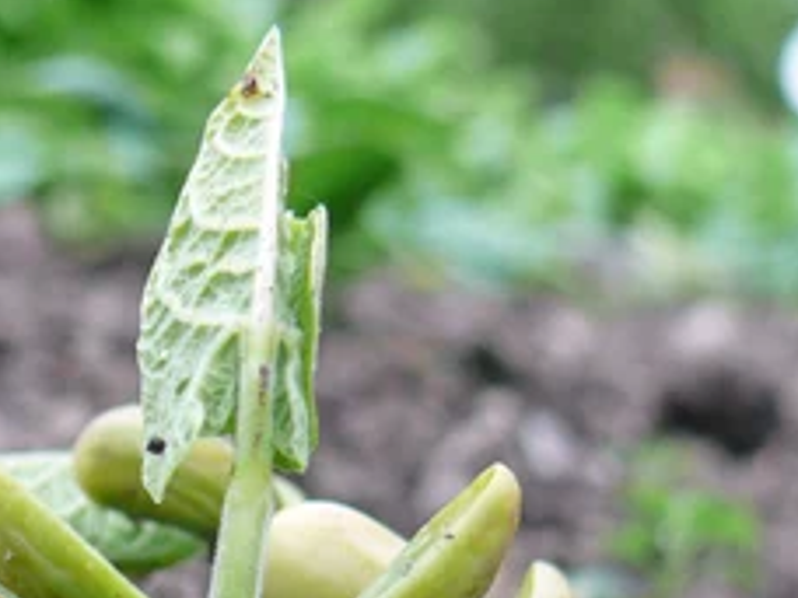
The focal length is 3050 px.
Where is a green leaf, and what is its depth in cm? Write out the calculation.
Pixel: (232, 288)
Endpoints: (159, 498), (271, 33)
Span in the image = √((271 - 159)² + (498 - 33)²) = 478 px
Real span ≈ 2.8 cm
Depth = focal length × real span / span in the image = 3050 × 2.8 / 478 = 17.9 cm
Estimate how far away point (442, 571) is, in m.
0.165
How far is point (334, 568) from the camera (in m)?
0.185
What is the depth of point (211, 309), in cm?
17.5
